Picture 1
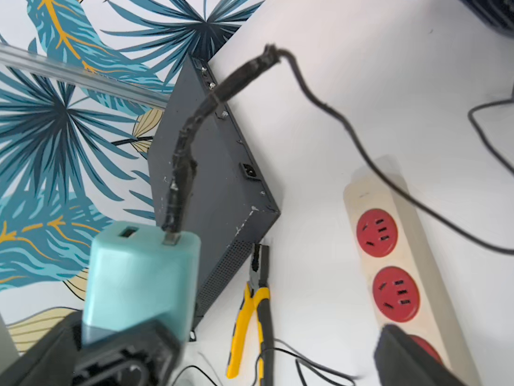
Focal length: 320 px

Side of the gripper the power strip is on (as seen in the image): right
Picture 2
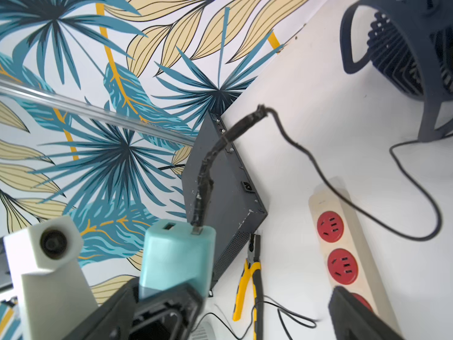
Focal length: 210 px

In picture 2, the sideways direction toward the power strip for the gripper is right.
